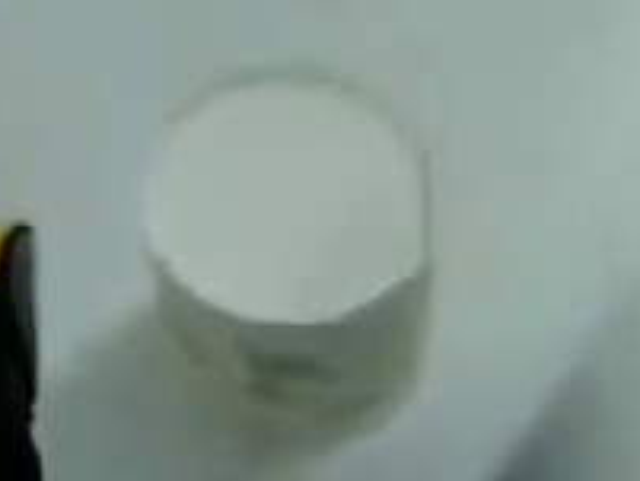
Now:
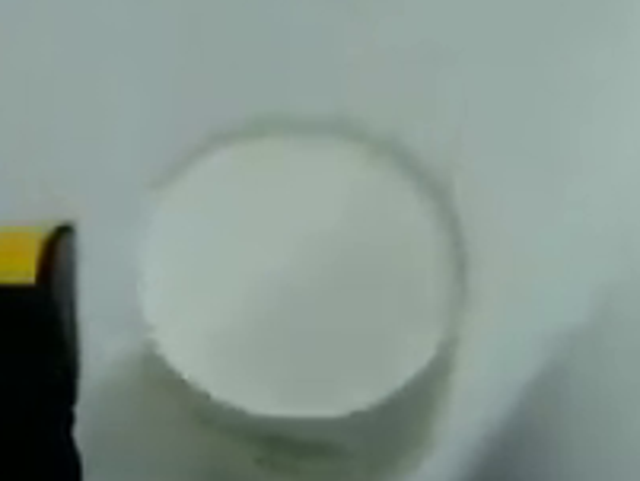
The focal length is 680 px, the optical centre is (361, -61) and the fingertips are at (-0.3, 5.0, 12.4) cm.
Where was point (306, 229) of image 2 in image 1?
[307, 170]
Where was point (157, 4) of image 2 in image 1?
out of view
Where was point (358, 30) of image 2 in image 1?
[346, 16]
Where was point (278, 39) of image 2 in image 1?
[269, 24]
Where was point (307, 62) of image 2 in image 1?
[296, 45]
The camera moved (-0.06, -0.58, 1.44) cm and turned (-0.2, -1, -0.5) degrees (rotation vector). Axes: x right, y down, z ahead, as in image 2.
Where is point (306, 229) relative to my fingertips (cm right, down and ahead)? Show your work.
Same point in image 1: (307, 170)
Lens distortion: too large to triangulate
Estimated depth ≈ 10.0 cm
Right of the camera ≈ -0.9 cm
Down from the camera ≈ 4.5 cm
Offset = (right, down, depth) - fingertips = (-0.9, 4.5, 10.0) - (-0.3, 5.0, 12.4) = (-0.6, -0.5, -2.4) cm
Would closing now pinch that exact spot? yes
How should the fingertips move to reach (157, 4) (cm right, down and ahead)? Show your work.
Same point in image 1: out of view, so can't triangulate
Estimated depth ≈ 24.4 cm
Right of the camera ≈ -7.6 cm
Down from the camera ≈ 2.4 cm
Offset = (right, down, depth) - fingertips = (-7.6, 2.4, 24.4) - (-0.3, 5.0, 12.4) = (-7.3, -2.6, 12.0) cm
Would closing now pinch that exact spot? no
